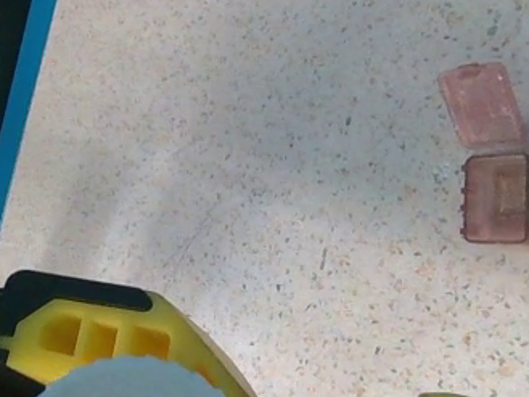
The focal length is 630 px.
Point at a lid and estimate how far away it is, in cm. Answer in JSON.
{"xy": [476, 89], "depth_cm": 25.5}
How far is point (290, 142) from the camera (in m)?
0.384
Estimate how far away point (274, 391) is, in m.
0.368
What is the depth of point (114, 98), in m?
0.538
